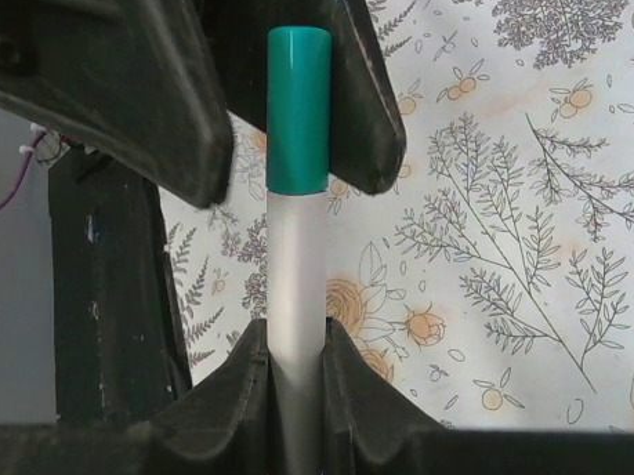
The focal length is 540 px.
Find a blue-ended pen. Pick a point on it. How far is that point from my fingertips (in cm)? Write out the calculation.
Where the fingertips would meet: pixel (299, 333), depth: about 14.9 cm
Blue-ended pen: pixel (299, 50), depth: about 10.2 cm
Ahead = object depth - fingertip depth = 10.2 - 14.9 = -4.7 cm
Right of the fingertips: about 0.0 cm
Down from the fingertips: about -5.9 cm
Straight-line distance = sqrt(ahead^2 + right^2 + down^2) = sqrt((-4.7)^2 + 0.0^2 + (-5.9)^2) = 7.5 cm
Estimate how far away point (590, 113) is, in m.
0.254
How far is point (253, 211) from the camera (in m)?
0.361
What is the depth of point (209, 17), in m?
0.143
